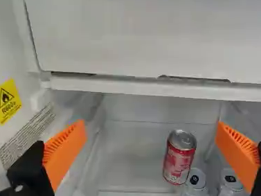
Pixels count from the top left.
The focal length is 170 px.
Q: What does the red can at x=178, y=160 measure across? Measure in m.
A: 0.053 meters
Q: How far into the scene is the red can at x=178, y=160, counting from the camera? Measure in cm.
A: 31.2 centimeters
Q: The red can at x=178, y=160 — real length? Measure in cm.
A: 11.4 centimeters
